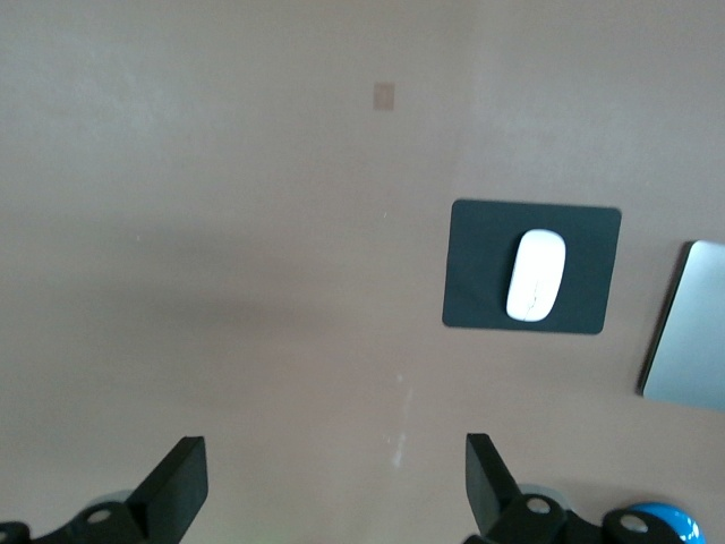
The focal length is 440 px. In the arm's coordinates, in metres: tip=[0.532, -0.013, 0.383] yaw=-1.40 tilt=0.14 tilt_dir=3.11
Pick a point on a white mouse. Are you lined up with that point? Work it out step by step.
White mouse: pixel (542, 248)
Going straight down, the gripper lands at: (366, 256)
Error right in the image ~ 0.210 m
Error up in the image ~ 0.008 m
Image right, in the arm's axes = (cos(yaw), sin(yaw)) = (cos(-1.40), sin(-1.40)) = (0.170, -0.985)
Image up, in the arm's axes = (-sin(yaw), cos(yaw)) = (0.985, 0.170)
Move = error right * image right + error up * image up = 0.210 * (0.170, -0.985) + 0.008 * (0.985, 0.170) = (0.044, -0.205) m
New position = tip + move = (0.532, -0.013) + (0.044, -0.205) = (0.576, -0.218) m
Distance to move = sqrt(0.044**2 + (-0.205)**2) = 0.210 m
Lined up (within 0.02 m)? 0.210 >= 0.02, so no
